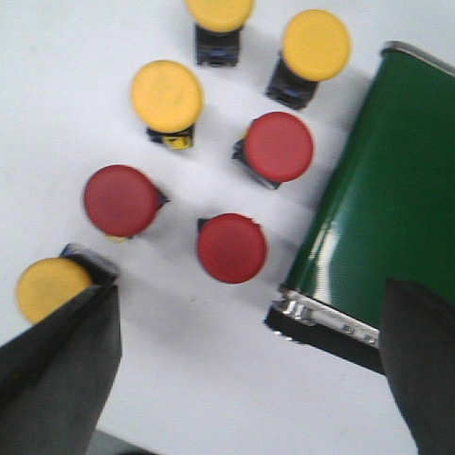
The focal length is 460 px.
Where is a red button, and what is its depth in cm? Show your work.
Pixel: (231, 242)
Edge pixels: (196, 248), (266, 248)
Size in the image = 266 - 196 = 70 px
Actual size: about 3.7 cm
Distance = focal length * actual size / size in the image = 460 * 3.7 / 70 = 24.3 cm
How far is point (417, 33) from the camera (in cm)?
33.3
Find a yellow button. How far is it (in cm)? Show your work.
Pixel: (52, 280)
Edge pixels: (19, 304), (76, 263)
Size in the image = sqrt((76 - 19)^2 + (304 - 263)^2) = 70 px
Actual size: about 3.4 cm
Distance = focal length * actual size / size in the image = 460 * 3.4 / 70 = 22.3 cm
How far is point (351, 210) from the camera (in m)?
0.259
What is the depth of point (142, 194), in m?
0.242
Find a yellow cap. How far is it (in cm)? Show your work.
Pixel: (318, 43)
Edge pixels: (285, 34), (348, 55)
Size in the image = sqrt((348 - 285)^2 + (55 - 34)^2) = 66 px
Actual size: about 3.6 cm
Distance = focal length * actual size / size in the image = 460 * 3.6 / 66 = 25.1 cm
